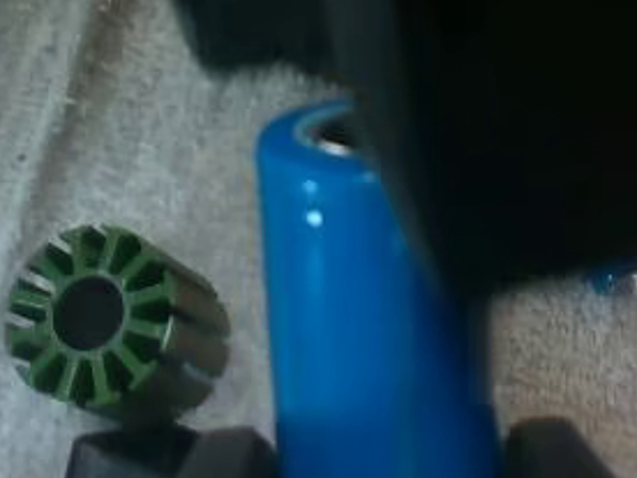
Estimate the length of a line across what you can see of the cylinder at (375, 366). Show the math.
Real size ≈ 1.3 cm
Endpoints: (274, 376), (474, 358)
Size in pixels = sqrt((474 - 274)^2 + (376 - 358)^2) = 201 px
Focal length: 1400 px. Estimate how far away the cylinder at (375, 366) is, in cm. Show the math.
Depth = focal length * real size / size in pixels = 1400 * 1.3 / 201 = 9.1 cm
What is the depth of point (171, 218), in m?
0.35
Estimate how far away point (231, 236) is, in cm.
34.2
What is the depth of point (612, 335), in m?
0.31
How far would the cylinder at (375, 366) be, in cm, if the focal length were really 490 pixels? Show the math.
Depth = focal length * real size / size in pixels = 490 * 1.3 / 201 = 3.2 cm
